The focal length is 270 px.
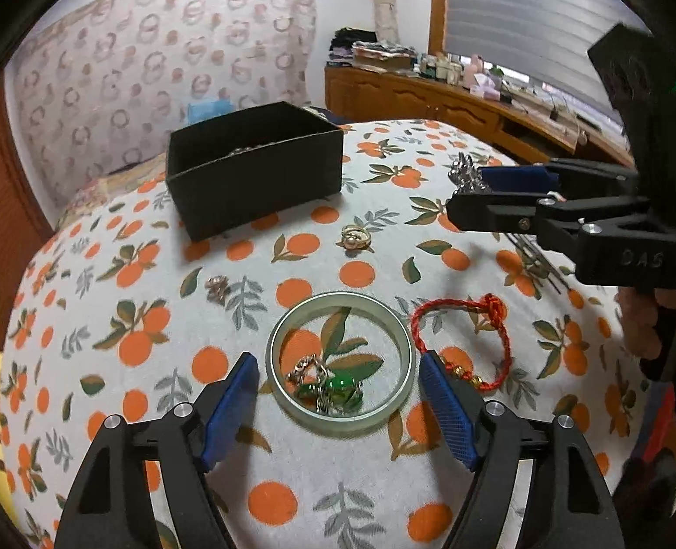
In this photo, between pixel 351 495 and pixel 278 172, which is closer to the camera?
pixel 351 495

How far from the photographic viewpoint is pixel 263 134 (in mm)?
253

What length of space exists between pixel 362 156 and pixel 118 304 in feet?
0.87

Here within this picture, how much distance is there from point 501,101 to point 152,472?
5.803 ft

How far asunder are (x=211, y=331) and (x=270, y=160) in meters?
0.11

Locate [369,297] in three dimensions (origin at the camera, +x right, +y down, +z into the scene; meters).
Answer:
(0.017, 0.012, 0.143)

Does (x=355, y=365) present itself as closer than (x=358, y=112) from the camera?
Yes

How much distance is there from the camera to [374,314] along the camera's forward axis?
0.14 m

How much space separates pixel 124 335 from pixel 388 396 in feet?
0.52

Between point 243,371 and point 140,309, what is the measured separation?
3.91 inches

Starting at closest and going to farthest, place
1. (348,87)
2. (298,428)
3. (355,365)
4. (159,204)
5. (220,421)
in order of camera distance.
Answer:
(220,421)
(298,428)
(355,365)
(159,204)
(348,87)

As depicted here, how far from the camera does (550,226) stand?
7.6 cm

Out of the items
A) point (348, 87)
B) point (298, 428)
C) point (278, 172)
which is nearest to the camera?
point (298, 428)

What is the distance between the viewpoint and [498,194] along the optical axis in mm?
98

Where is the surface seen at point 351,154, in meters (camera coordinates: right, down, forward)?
(0.014, -0.130, 0.271)

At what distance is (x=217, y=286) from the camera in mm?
149

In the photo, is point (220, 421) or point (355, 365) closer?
point (220, 421)

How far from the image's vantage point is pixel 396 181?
0.23 m

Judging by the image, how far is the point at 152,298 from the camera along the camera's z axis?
0.14 meters

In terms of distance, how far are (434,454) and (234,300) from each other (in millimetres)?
133

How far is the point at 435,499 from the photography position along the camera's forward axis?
7.8cm

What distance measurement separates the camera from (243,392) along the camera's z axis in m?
0.10

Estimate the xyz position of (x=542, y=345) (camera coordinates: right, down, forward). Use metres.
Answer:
(0.128, 0.043, 0.128)
